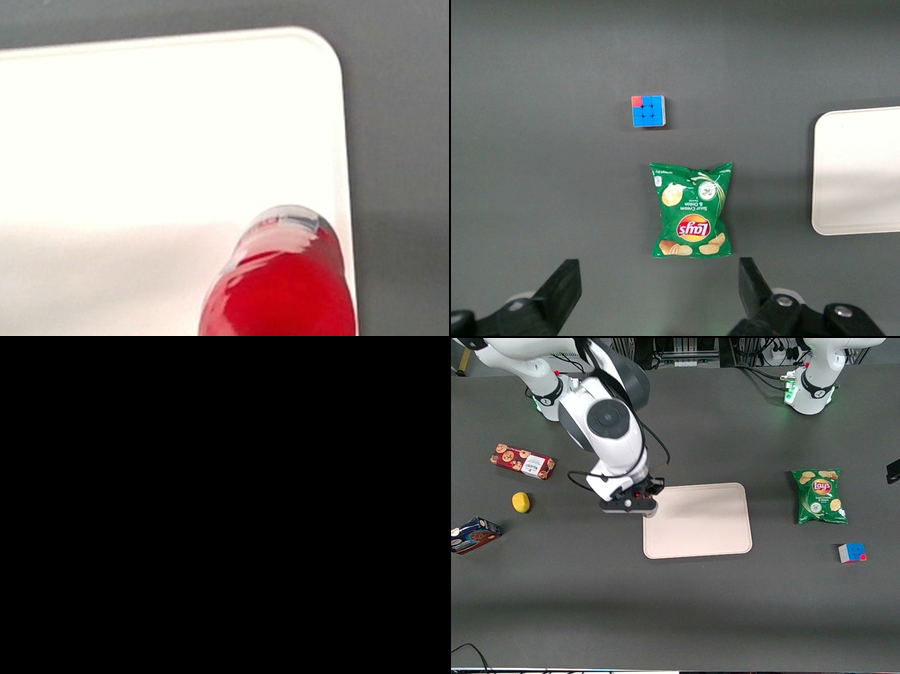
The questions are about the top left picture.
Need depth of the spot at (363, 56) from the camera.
About 412 mm.
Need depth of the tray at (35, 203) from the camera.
About 453 mm.
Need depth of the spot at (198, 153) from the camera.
About 434 mm.
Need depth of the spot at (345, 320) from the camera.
About 183 mm.
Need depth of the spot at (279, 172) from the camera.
About 429 mm.
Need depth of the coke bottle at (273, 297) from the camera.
About 176 mm.
